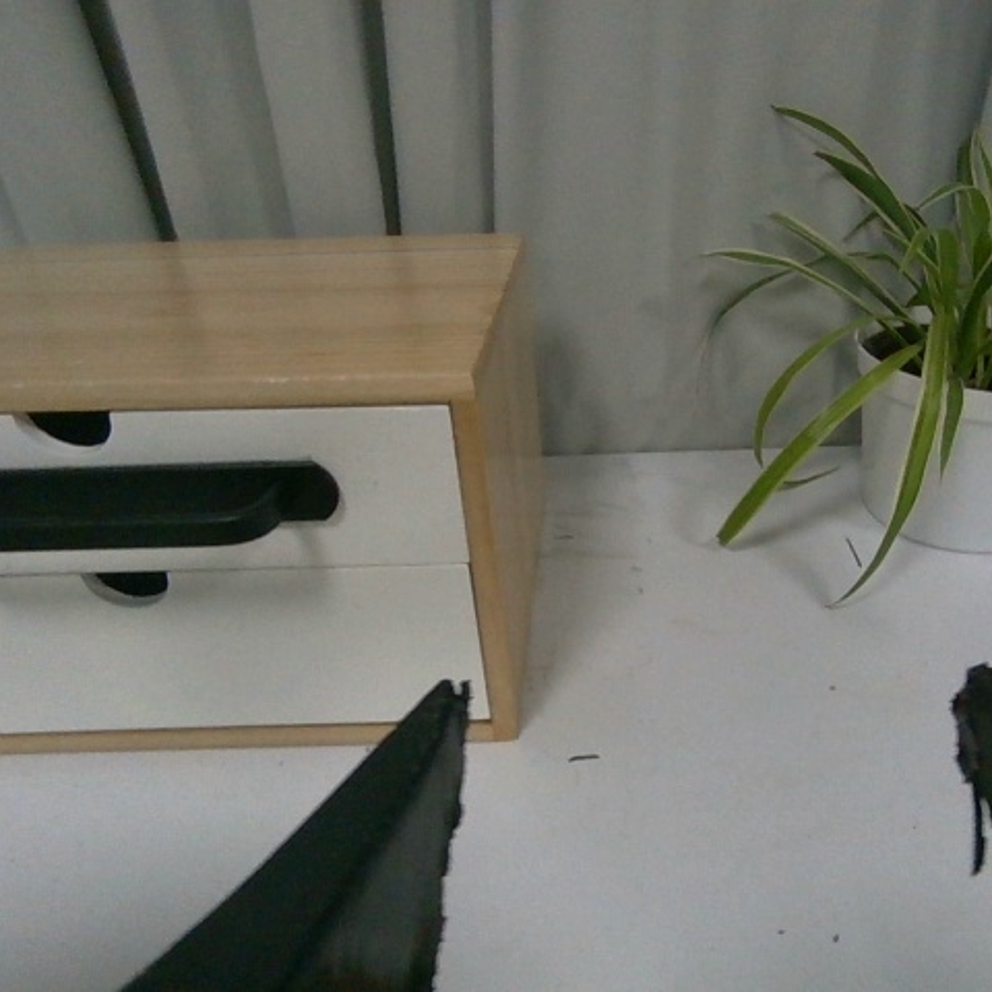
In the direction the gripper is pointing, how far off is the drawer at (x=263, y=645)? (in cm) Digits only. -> 23.3
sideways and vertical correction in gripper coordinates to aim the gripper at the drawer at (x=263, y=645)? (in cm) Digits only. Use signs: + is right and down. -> -17.7, 18.7
